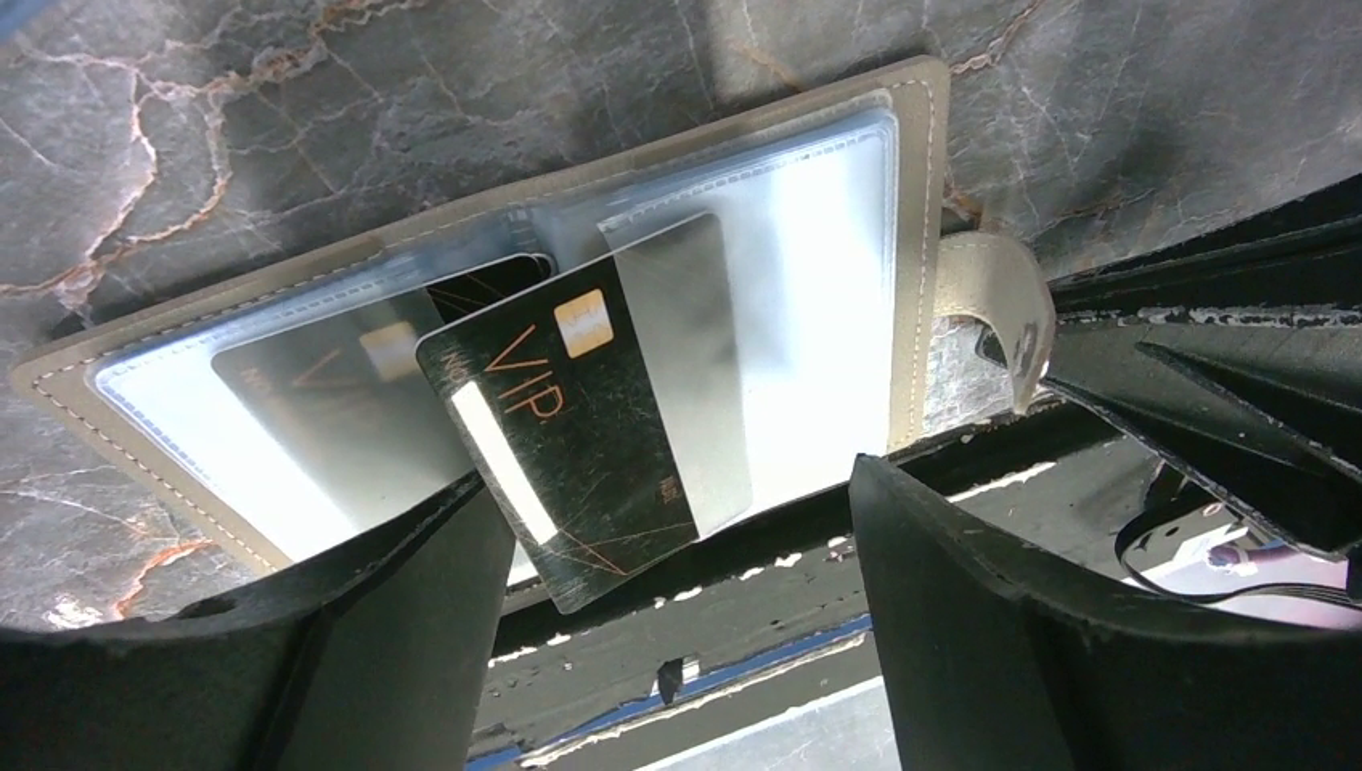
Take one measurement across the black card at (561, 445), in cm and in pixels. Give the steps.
Real span ~ 3.4 cm
Edges: (488, 479), (656, 402)
Span in pixels = sqrt((656 - 488)**2 + (479 - 402)**2) = 185 px
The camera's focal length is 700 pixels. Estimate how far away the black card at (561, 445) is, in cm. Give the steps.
Distance = focal length * real span / span in pixels = 700 * 3.4 / 185 = 12.9 cm
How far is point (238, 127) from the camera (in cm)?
9.8
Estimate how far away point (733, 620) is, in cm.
23.6
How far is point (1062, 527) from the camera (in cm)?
26.2
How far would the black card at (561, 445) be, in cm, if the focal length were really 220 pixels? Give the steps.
Distance = focal length * real span / span in pixels = 220 * 3.4 / 185 = 4.0 cm
